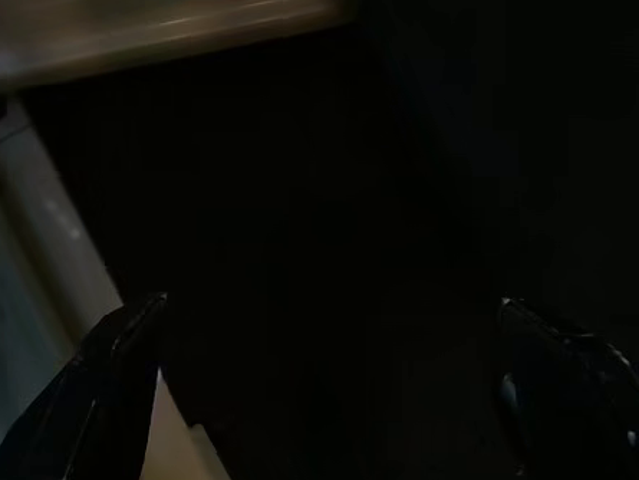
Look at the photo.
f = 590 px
### What's the distance from my viewpoint to point (53, 420)? A rough figure will do.
About 7 cm.

### Taking depth into account, what's the distance between point (102, 263) and point (95, 53)? A rough figure will do.
About 23 cm.

### Guess how far point (517, 308) is from the lens. A rough figure will do.
About 10 cm.

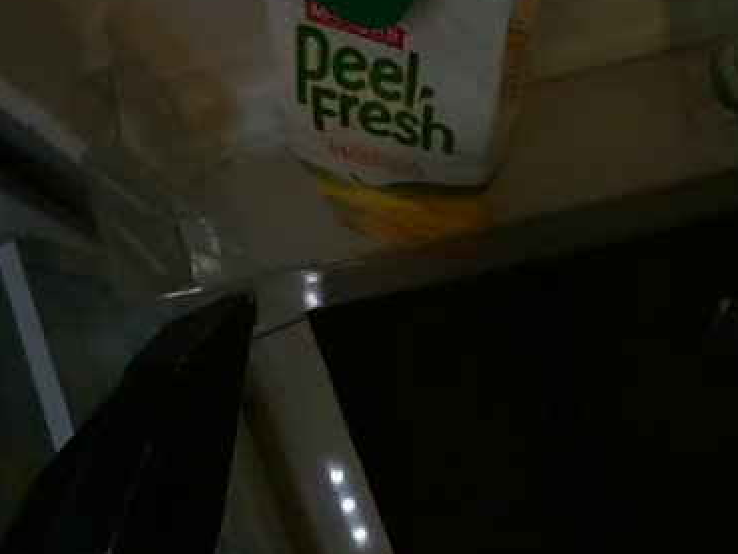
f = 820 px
### What's the distance from my viewpoint to point (19, 245)? A rough figure will do.
About 39 cm.

### Taking depth into account, what's the distance between point (109, 442) and point (157, 342)? A rough figure will do.
About 2 cm.

### Guess how far point (157, 342) is from the lens. A rough figure will do.
About 10 cm.

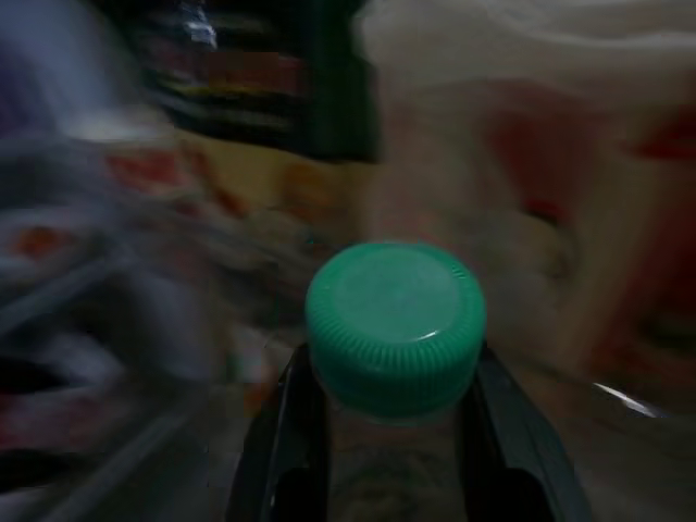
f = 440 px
### What's the distance from my viewpoint to point (408, 367)? A rough figure will do.
About 7 cm.

### Taking depth into account, what's the distance between point (458, 273) and point (324, 309)? A rough figure will do.
About 3 cm.

### Guess how far point (413, 323) is from the lens. A rough figure will do.
About 7 cm.

